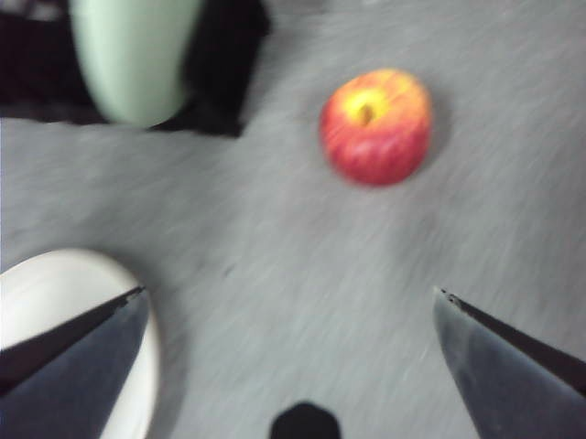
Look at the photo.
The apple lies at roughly 0.253 metres from the camera.
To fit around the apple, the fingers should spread 0.070 metres.
